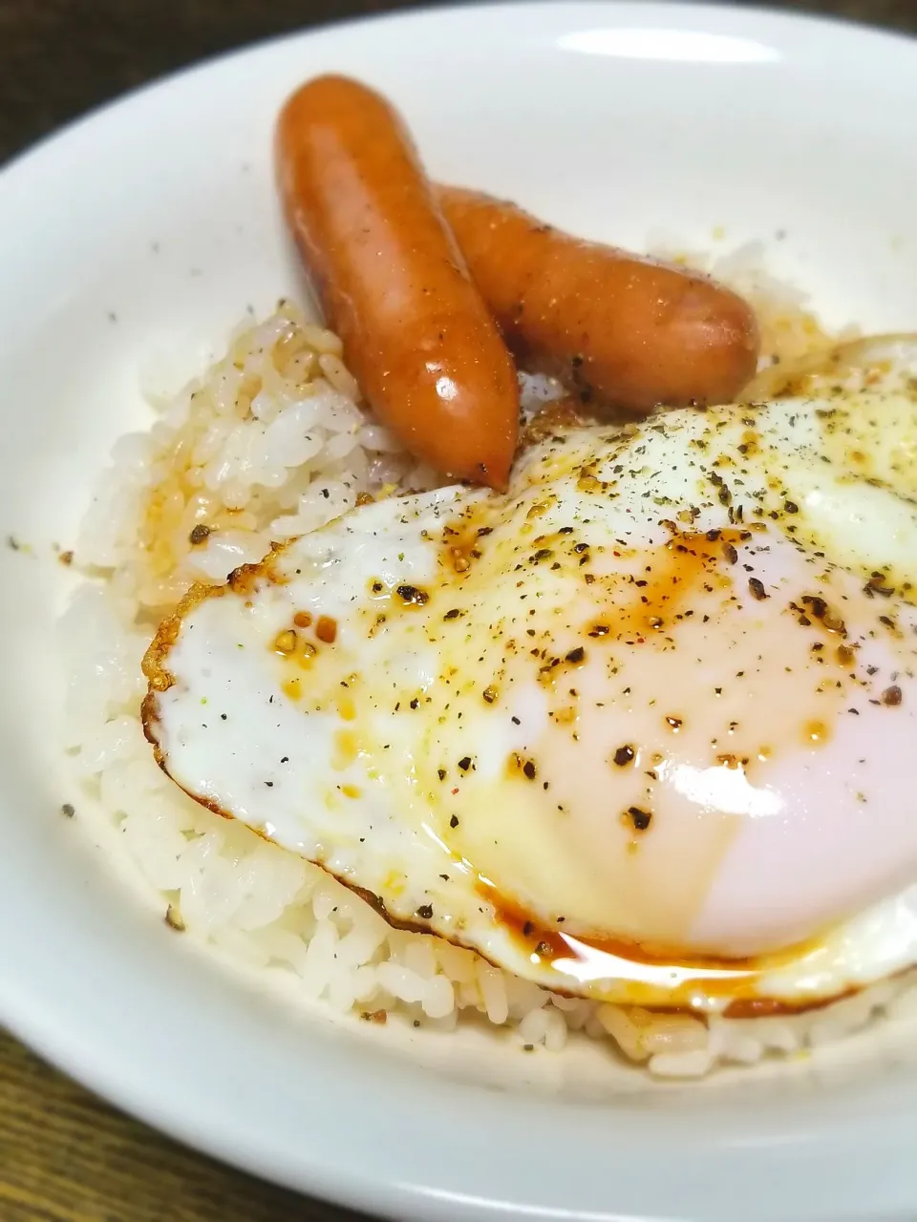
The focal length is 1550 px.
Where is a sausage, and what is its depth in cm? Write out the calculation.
Location: (396, 282)
Endpoints: (309, 83), (492, 487)
Size in pixels = √((492 - 309)² + (487 - 83)²) = 444 px
Actual size ≈ 7.3 cm
Distance = focal length · actual size / size in pixels = 1550 · 7.3 / 444 = 25.5 cm
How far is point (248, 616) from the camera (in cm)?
23.3
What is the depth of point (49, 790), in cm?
23.4
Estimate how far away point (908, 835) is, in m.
0.211
